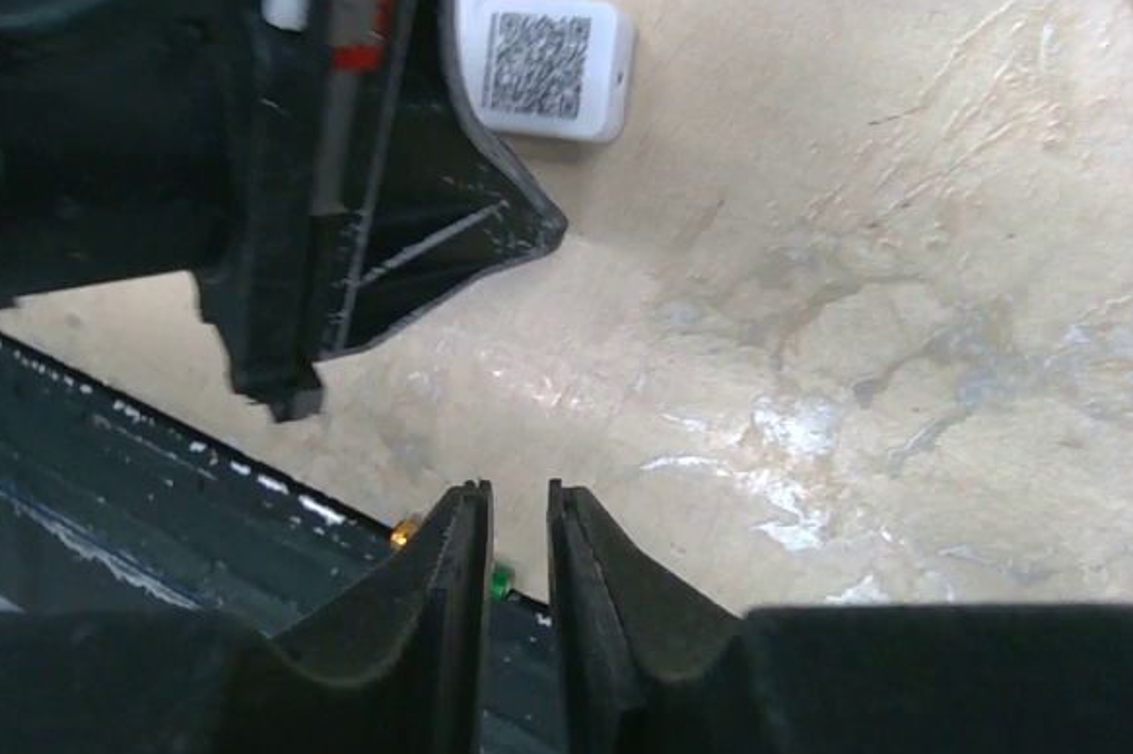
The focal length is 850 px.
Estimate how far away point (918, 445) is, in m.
0.223
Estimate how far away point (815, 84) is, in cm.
21.9
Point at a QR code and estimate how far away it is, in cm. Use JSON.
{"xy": [541, 43], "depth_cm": 22.2}
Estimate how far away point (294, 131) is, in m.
0.125
